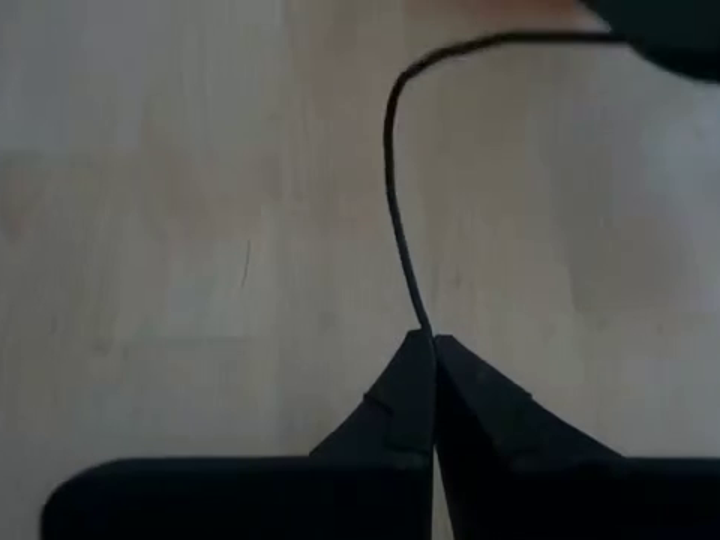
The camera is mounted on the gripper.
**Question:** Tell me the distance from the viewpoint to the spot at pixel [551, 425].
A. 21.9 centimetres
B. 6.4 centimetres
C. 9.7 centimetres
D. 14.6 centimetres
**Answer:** B

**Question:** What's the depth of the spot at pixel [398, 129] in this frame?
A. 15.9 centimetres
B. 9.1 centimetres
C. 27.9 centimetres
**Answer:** A

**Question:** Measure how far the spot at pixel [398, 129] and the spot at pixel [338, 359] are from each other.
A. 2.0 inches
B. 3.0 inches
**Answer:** B

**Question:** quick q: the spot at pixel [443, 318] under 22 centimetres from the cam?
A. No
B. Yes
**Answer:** B

